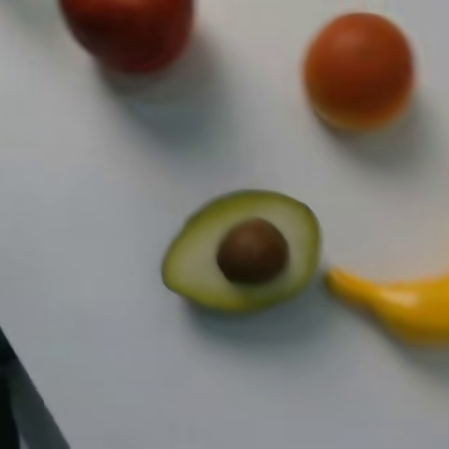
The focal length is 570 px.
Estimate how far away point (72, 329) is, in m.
0.347
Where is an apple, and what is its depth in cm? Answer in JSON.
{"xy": [130, 28], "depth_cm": 31.3}
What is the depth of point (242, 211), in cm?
30.9
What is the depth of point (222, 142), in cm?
36.3
